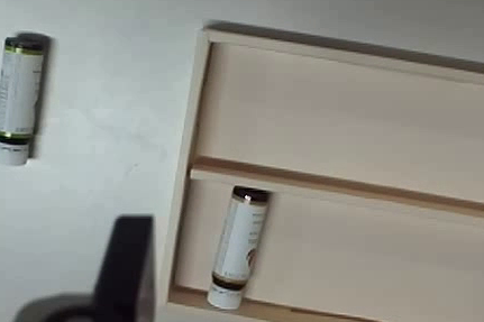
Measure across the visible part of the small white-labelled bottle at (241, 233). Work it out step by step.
Actual size: about 8.2 cm
Endpoints: (223, 309), (252, 189)
Size in the image = sqrt((252 - 223)^2 + (309 - 189)^2) = 123 px
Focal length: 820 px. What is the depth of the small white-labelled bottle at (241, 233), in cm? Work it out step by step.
Distance = focal length * actual size / size in the image = 820 * 8.2 / 123 = 54.7 cm
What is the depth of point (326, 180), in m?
0.528
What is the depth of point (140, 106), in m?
0.524
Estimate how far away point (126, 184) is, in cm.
53.6
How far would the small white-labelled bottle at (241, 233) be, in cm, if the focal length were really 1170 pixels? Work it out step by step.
Distance = focal length * actual size / size in the image = 1170 * 8.2 / 123 = 78.0 cm
